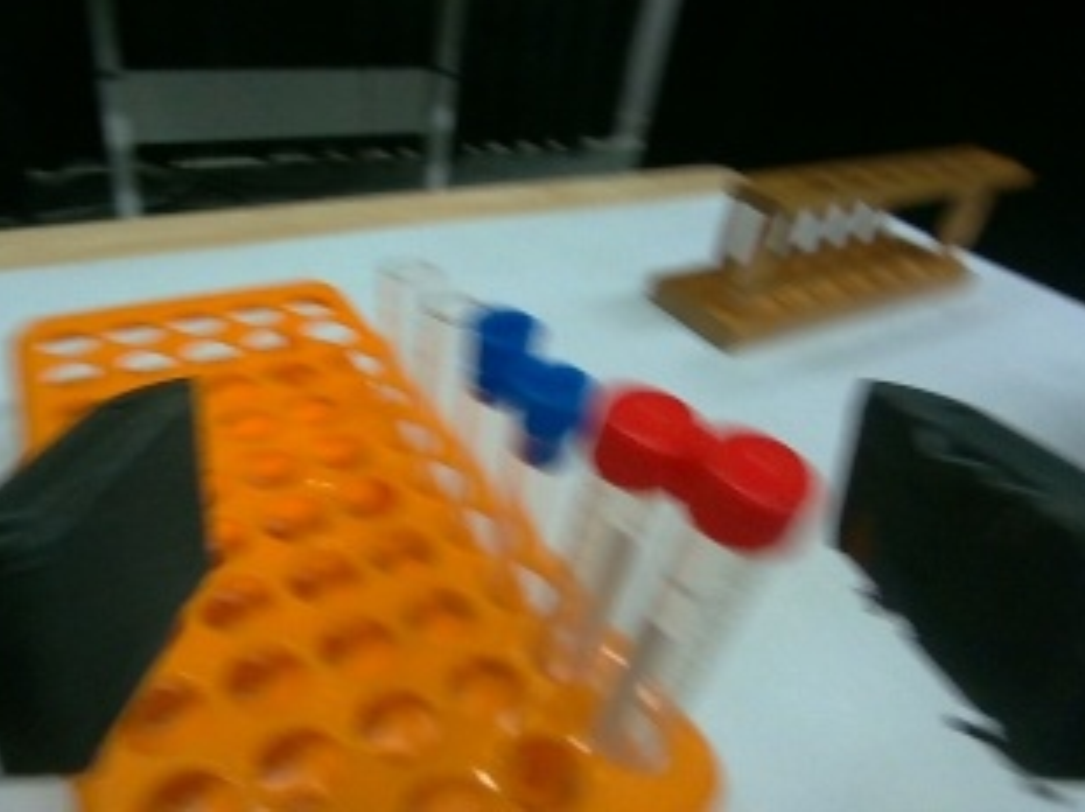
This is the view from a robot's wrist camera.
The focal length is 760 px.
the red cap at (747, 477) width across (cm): 2.0
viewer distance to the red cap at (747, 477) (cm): 12.1
